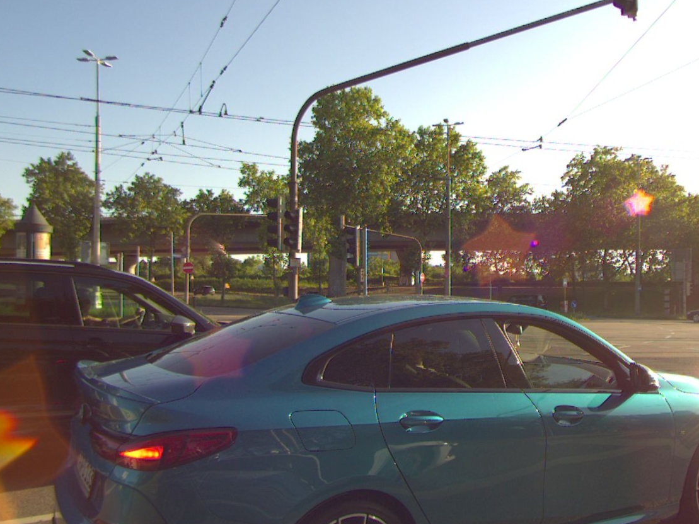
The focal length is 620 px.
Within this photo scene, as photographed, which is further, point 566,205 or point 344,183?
point 566,205

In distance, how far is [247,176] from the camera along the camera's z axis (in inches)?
2156

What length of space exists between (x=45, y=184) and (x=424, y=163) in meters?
42.2

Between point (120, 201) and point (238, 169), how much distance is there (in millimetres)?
28412

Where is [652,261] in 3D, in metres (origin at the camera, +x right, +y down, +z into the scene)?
(32.39, -0.03, 64.33)

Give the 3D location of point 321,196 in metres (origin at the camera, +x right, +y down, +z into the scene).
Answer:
(-2.38, -5.53, 55.51)

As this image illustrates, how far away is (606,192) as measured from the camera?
64.2 m

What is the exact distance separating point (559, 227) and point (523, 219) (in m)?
7.65

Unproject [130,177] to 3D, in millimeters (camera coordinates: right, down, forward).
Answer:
(-25952, -9660, 76460)

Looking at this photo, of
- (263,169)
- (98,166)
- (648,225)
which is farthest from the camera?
(648,225)

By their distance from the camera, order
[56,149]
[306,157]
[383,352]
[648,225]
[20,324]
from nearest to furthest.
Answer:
[383,352]
[20,324]
[306,157]
[648,225]
[56,149]

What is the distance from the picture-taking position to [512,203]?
76.2 metres

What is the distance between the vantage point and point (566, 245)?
70009mm

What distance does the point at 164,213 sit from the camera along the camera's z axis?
250 ft

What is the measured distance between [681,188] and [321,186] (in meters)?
41.6

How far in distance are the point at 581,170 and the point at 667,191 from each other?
948cm

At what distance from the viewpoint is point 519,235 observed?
251ft

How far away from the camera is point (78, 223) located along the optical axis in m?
78.6

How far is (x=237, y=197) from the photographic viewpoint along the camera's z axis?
59.3m

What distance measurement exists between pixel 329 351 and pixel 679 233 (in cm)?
7252

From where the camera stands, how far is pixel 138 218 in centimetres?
7461

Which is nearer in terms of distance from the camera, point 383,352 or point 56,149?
point 383,352

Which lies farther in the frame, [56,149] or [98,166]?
[56,149]
